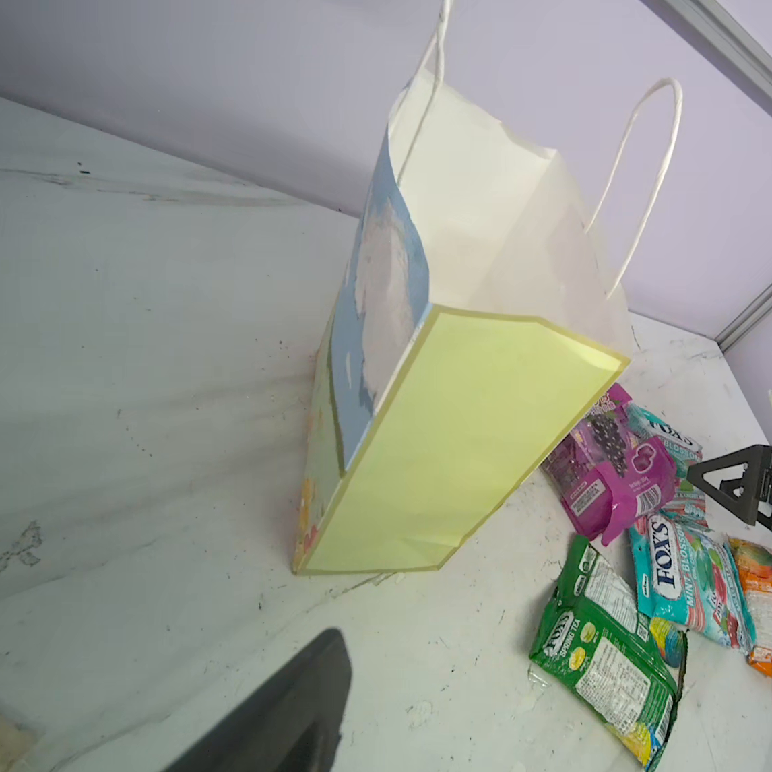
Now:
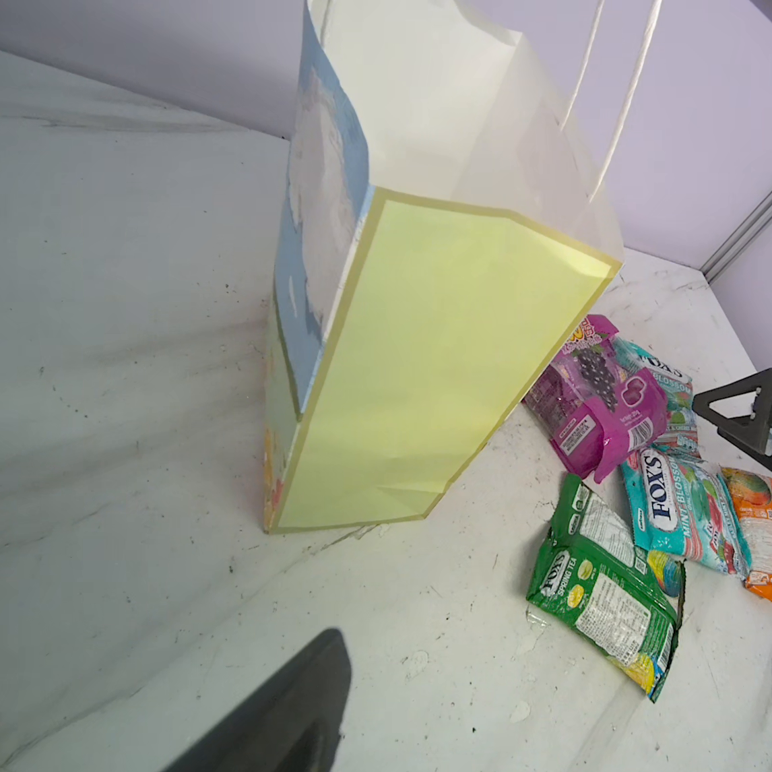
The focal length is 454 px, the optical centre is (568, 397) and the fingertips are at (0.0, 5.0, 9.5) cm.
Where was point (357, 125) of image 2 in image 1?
[421, 249]
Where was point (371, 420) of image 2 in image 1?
[403, 480]
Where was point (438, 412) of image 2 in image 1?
[461, 476]
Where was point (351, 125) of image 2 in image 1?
[416, 249]
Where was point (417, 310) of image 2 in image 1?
[454, 393]
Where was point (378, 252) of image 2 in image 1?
[428, 349]
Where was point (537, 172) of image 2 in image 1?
[563, 264]
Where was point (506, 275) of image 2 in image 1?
[531, 366]
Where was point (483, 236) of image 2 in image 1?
[514, 336]
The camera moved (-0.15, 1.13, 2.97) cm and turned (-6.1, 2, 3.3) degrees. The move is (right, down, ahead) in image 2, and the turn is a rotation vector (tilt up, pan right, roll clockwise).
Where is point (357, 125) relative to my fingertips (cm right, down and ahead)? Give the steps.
Match in image 1: (421, 249)
Lens distortion: small
Without the rotation = (421, 249) rotated by (6.1, -2, -3.3) degrees = (387, 201)
Shift in y = 201 − 125 = 76 px
Pixels from centre = 201 − 397 = -196 px
Depth = (focal length × move down − pixels from centre × move ahead) / shift = (454 × 1.13 − (-196) × 2.97) / 76 = (513.02 − (-582.12)) / 76 = 1095.14 / 76 = 14.4 cm
Right of the camera ≈ -6.7 cm
Down from the camera ≈ -8.1 cm
Offset = (right, down, depth) − fingertips = (-6.7, -8.1, 14.4) − (0.0, 5.0, 9.5) = (-6.7, -13.1, 4.9) cm
Would the fingertips close on that exact spot? no
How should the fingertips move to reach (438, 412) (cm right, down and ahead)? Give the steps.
Match in image 1: (461, 476)
Lens distortion: small, but non-square pixels can throw off triangulation
Depth by eye ≈ 24.9 cm
Right of the camera = (x − centre x) × depth / focal length = (438 − 568) × 24.9 / 454 = -7.1 cm
Down from the camera = (y − centre y) × depth / focal length = (412 − 397) × 24.9 / 454 = 0.8 cm
Offset = (right, down, depth) − fingertips = (-7.1, 0.8, 24.9) − (0.0, 5.0, 9.5) = (-7.1, -4.2, 15.4) cm
Would the fingertips close on that exact spot? no
